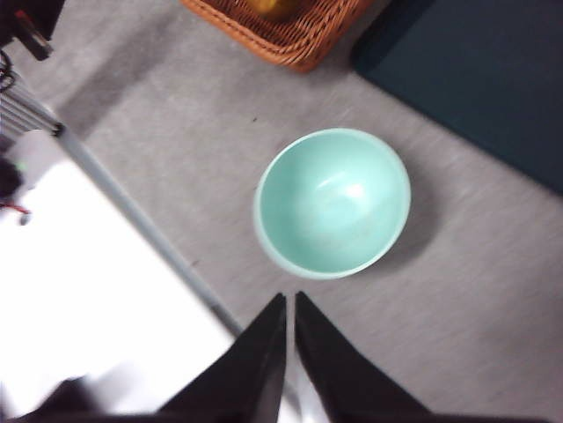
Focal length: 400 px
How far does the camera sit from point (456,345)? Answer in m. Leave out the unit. 0.303
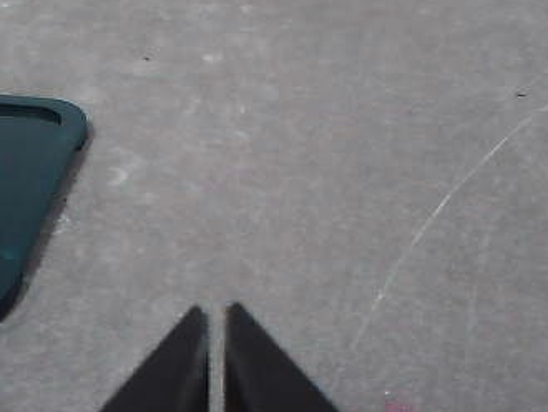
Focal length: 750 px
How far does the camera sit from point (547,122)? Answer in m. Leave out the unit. 0.433
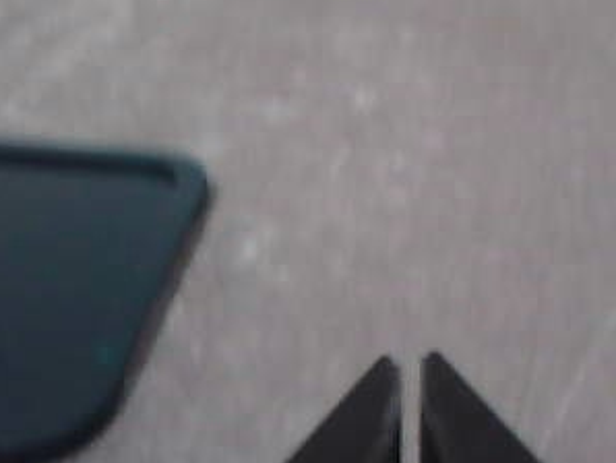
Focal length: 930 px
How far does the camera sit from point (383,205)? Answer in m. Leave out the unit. 0.393
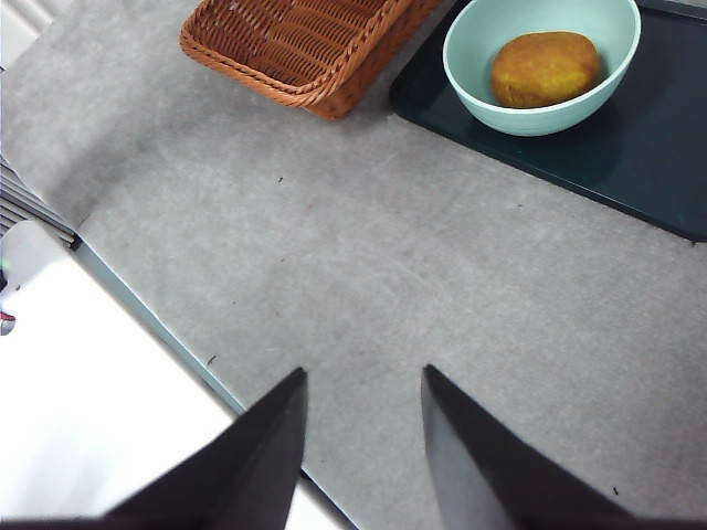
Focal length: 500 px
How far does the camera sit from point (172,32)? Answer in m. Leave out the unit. 0.572
